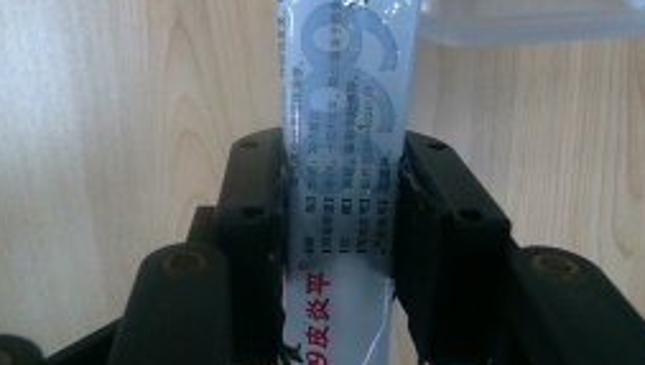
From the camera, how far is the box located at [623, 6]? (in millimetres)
261 millimetres.
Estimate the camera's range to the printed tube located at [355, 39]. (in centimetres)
8.2 centimetres.
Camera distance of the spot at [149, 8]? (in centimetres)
21.6 centimetres.
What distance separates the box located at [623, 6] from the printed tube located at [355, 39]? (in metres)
0.231 metres.
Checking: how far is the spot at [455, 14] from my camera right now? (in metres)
0.245 metres.
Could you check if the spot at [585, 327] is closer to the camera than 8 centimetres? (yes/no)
Yes.
